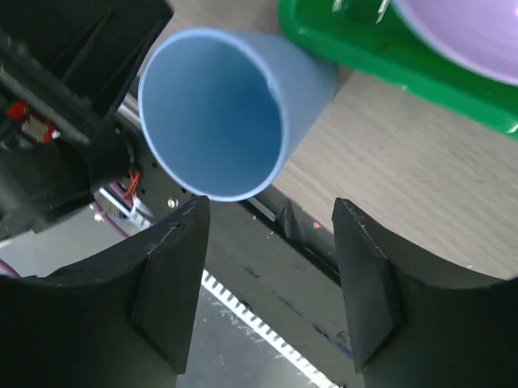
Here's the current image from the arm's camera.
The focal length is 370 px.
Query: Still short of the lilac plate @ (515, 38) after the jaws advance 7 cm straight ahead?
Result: Yes.
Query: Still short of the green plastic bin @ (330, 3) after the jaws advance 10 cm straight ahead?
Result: Yes.
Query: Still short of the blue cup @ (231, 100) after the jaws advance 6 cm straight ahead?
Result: Yes.
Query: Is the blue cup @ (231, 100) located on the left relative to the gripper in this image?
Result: Yes.
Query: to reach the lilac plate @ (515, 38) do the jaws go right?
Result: Yes.
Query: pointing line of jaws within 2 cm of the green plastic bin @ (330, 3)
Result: No.
